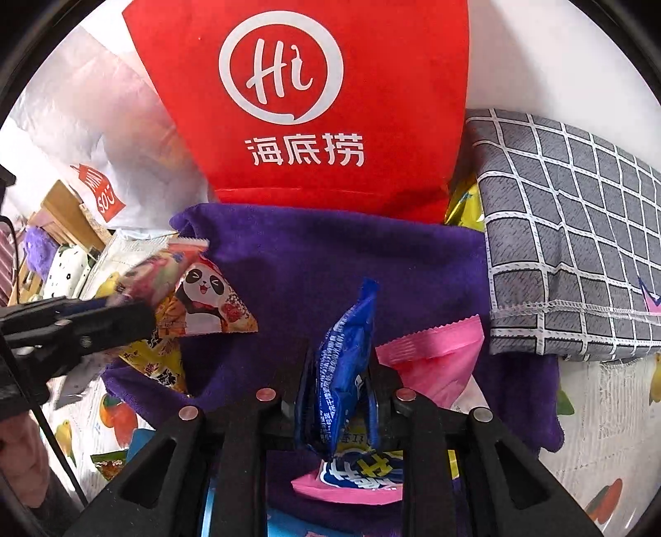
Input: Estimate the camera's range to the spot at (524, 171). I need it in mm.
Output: 155
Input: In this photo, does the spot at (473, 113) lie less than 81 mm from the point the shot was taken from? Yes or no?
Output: No
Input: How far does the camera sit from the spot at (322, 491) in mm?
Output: 100
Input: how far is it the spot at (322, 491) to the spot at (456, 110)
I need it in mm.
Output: 225
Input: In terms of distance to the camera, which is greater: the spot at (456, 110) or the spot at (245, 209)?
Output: spot at (245, 209)
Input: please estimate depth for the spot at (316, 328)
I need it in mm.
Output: 185
